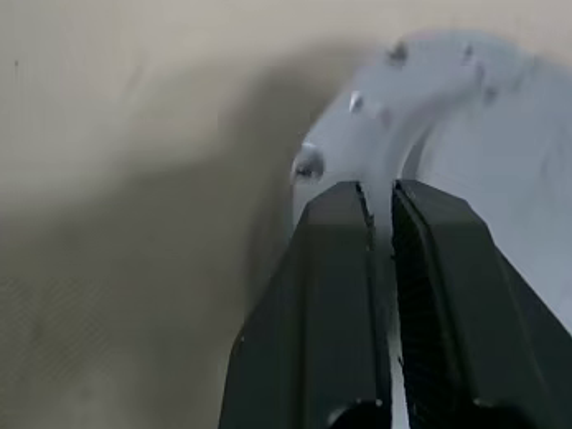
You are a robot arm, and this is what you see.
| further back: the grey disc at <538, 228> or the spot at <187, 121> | The spot at <187, 121> |
